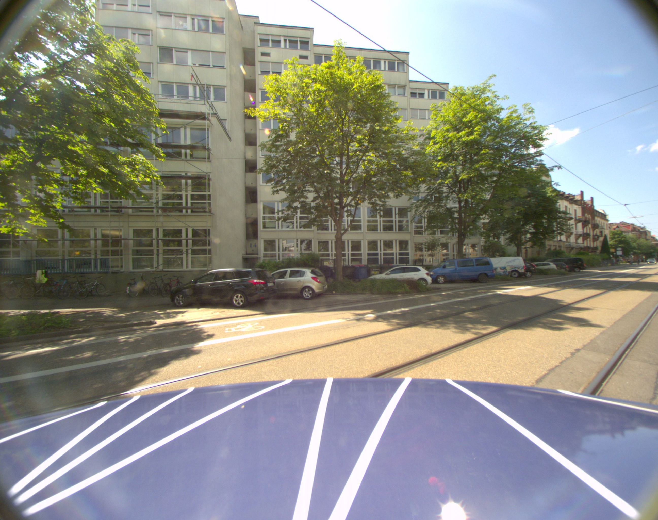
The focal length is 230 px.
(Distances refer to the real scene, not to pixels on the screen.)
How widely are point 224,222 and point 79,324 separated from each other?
11.2 meters

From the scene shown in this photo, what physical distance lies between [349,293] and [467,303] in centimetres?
533

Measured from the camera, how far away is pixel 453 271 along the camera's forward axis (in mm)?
17519

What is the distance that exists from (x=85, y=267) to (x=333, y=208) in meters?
17.5

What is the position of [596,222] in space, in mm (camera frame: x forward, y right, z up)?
(72883, 84091, 12571)

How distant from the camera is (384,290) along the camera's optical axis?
11846mm

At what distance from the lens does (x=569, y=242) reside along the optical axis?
5756 centimetres

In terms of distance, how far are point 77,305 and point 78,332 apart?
22.0ft

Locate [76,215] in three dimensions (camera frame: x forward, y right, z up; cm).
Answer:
(1470, -1616, 299)

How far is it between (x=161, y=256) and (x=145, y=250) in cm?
101

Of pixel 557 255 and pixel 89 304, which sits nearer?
pixel 89 304

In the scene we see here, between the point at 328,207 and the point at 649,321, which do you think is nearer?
the point at 649,321

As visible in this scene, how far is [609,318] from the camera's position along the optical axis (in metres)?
6.52

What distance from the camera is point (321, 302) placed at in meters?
10.4

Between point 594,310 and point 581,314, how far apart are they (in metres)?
1.07

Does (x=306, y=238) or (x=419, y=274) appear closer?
(x=419, y=274)

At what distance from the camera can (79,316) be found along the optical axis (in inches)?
334

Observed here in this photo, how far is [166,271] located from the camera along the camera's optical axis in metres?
15.3

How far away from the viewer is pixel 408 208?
2617cm

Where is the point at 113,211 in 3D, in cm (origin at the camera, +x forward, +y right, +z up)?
(1521, -1431, 335)

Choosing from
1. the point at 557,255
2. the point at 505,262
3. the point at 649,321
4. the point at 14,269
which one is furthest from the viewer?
the point at 557,255

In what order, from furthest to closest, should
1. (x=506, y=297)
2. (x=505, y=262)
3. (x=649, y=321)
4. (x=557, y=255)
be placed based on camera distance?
(x=557, y=255) > (x=505, y=262) > (x=506, y=297) > (x=649, y=321)

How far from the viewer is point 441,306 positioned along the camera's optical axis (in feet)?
29.2
